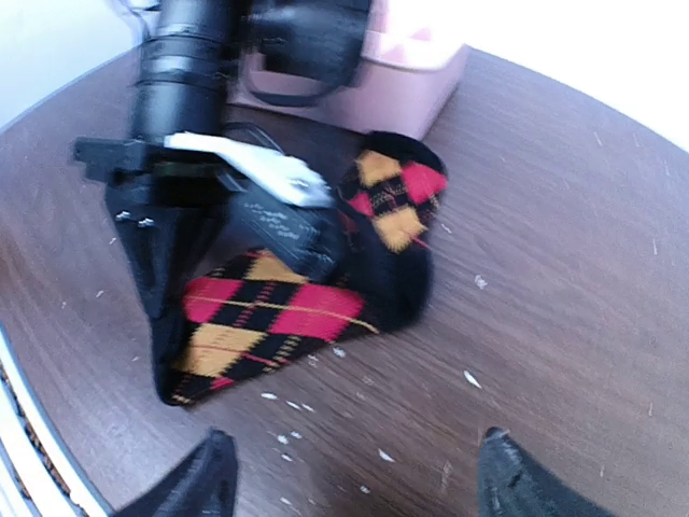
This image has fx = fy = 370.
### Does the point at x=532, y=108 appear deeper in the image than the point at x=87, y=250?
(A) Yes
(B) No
(A)

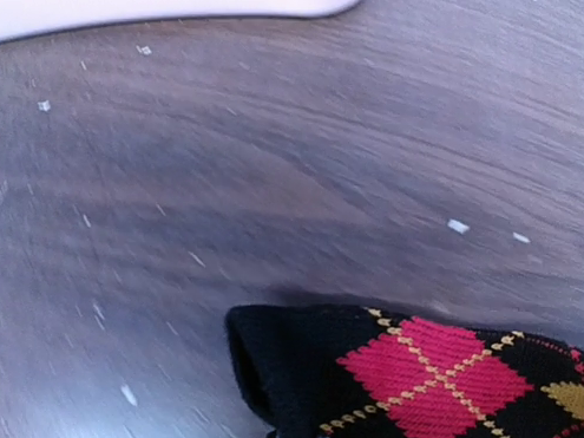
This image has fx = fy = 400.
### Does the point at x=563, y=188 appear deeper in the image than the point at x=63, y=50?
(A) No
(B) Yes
(A)

